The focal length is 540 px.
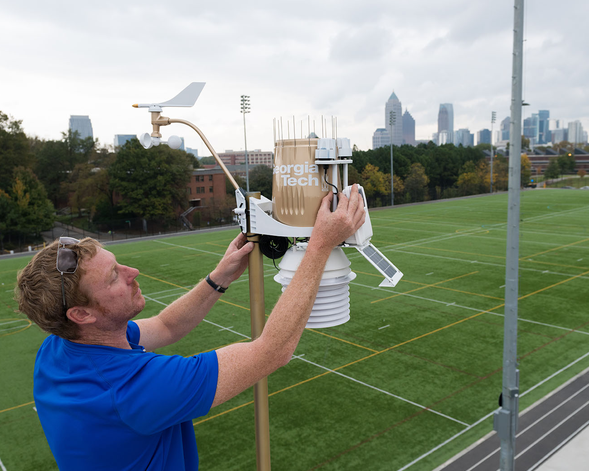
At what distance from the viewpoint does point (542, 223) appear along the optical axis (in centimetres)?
4382

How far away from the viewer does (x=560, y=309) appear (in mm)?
20280

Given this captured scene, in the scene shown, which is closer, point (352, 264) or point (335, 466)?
point (335, 466)

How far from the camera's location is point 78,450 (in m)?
2.51

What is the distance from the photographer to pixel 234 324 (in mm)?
20073

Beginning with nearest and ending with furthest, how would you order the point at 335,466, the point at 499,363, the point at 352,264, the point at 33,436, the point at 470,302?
the point at 335,466 < the point at 33,436 < the point at 499,363 < the point at 470,302 < the point at 352,264

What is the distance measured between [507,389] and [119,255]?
32241 mm

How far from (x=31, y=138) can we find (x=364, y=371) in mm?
75857

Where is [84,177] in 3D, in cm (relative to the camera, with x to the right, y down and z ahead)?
(-2298, -630, 5941)

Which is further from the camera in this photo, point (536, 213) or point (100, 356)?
point (536, 213)

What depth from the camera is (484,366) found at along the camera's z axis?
15.3 m

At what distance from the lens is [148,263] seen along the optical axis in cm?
3321

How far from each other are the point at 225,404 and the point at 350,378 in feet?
11.4

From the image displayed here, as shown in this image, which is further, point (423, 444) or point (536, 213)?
point (536, 213)

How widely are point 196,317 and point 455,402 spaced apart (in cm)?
1127

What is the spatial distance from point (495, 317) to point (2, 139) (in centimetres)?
4593

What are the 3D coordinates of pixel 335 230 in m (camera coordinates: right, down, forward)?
(0.22, -0.03, 2.87)

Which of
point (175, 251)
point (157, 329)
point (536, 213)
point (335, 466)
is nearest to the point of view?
point (157, 329)

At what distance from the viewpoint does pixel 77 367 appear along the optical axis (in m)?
2.53

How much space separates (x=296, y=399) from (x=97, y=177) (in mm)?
46837

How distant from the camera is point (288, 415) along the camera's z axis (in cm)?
1297

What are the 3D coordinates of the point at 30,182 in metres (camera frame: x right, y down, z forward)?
(-22.07, -4.45, 45.67)

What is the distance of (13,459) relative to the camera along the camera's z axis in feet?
38.7
